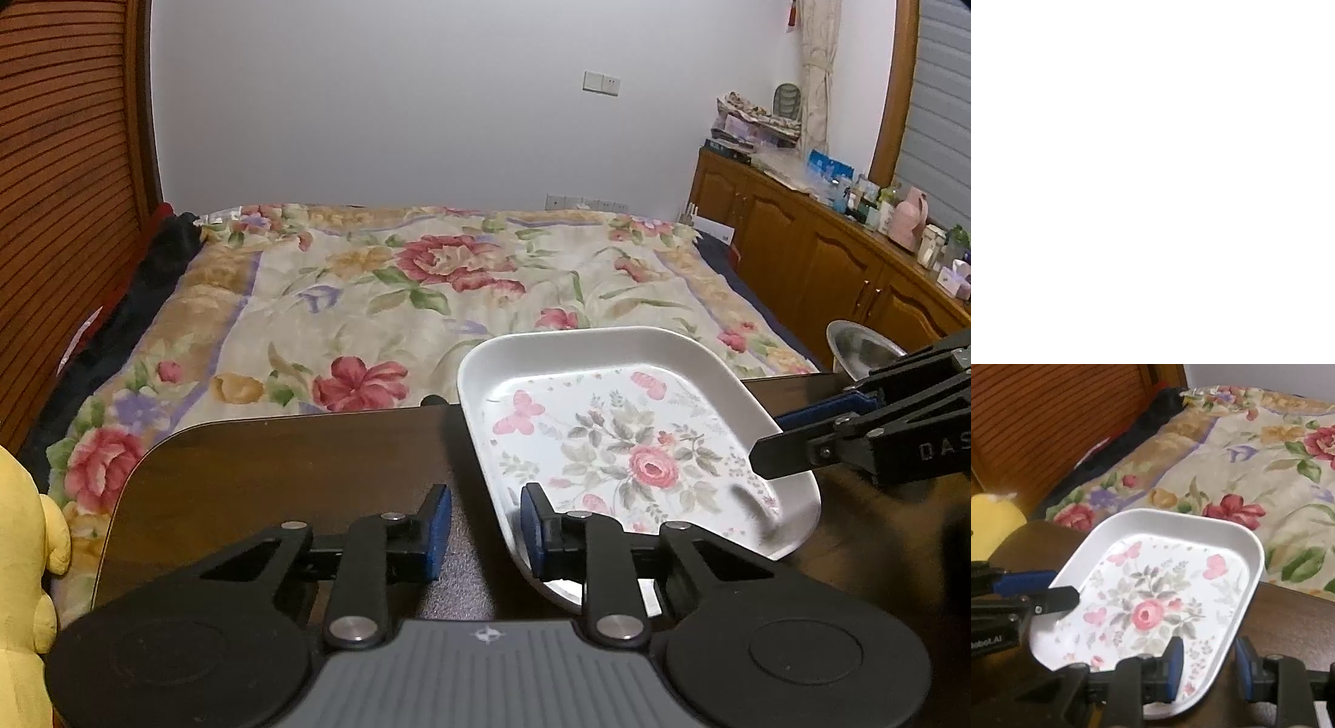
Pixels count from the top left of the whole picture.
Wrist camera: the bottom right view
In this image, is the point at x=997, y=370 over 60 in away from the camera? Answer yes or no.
No.
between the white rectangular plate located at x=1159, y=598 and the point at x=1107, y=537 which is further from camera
The point at x=1107, y=537.
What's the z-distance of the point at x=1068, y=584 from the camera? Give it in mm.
242 mm.
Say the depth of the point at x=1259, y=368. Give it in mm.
1637 mm.
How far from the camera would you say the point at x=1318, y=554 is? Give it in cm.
51.5 cm.
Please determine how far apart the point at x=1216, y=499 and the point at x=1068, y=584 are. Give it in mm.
533 mm.
